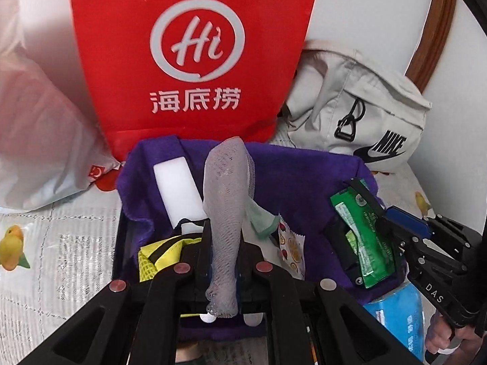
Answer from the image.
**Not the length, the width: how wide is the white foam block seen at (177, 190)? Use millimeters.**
30 mm.

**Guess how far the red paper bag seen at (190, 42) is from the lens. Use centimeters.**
15.5 cm.

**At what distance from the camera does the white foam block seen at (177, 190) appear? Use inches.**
6.6 in.

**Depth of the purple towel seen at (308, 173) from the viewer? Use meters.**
0.276 m.

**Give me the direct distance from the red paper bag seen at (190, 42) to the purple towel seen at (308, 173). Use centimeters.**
22.6 cm.

